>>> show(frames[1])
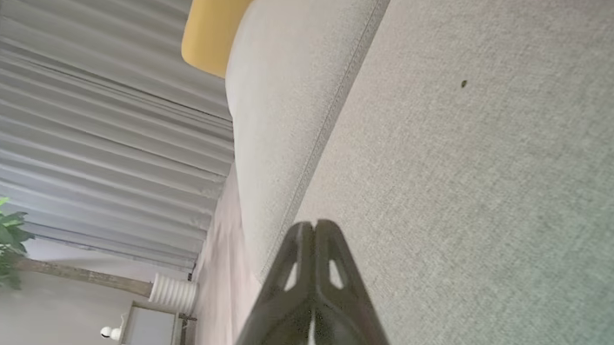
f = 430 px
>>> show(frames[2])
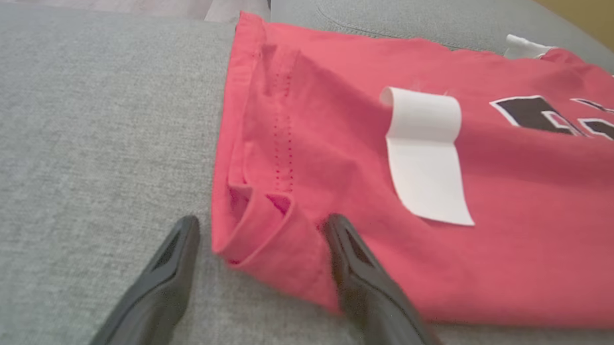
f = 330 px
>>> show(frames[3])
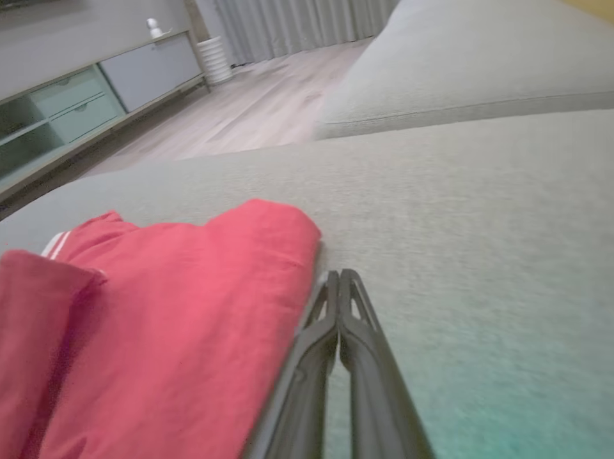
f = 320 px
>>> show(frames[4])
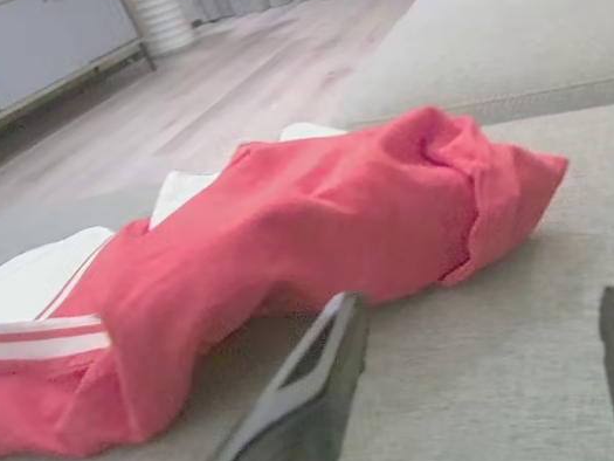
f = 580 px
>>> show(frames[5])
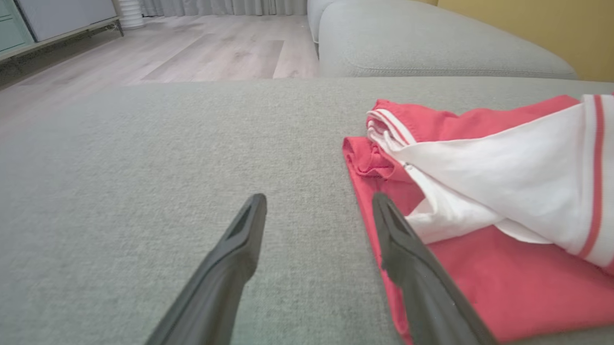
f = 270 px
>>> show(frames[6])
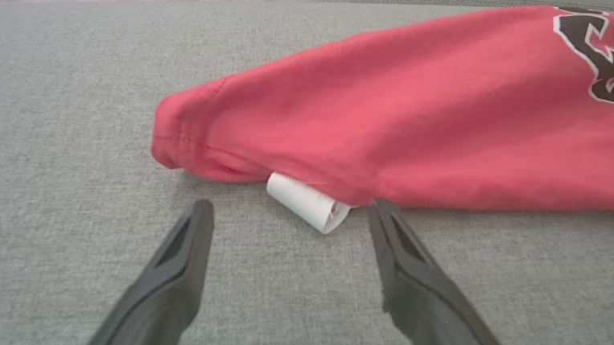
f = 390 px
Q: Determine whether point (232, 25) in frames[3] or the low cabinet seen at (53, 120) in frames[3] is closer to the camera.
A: low cabinet seen at (53, 120) in frames[3]
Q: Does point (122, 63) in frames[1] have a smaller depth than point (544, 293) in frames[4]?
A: no
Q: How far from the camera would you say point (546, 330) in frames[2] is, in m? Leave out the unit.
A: 0.10
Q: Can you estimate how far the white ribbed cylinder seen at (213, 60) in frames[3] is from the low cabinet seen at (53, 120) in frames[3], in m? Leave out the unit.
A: 1.64
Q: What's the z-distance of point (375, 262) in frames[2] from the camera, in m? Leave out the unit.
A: 0.09
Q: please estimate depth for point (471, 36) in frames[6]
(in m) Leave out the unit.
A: 0.20
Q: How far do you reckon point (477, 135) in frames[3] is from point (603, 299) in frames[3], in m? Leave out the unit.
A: 0.18
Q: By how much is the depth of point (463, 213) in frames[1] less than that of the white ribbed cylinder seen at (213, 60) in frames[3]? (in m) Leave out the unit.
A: 2.88
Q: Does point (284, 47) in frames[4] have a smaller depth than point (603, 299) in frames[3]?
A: no
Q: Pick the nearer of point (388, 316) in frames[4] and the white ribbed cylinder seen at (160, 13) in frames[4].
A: point (388, 316) in frames[4]
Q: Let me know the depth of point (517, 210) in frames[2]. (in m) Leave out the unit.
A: 0.13
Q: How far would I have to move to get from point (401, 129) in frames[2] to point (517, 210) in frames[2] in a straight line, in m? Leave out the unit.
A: 0.05
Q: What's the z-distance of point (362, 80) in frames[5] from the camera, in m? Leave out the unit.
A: 0.36
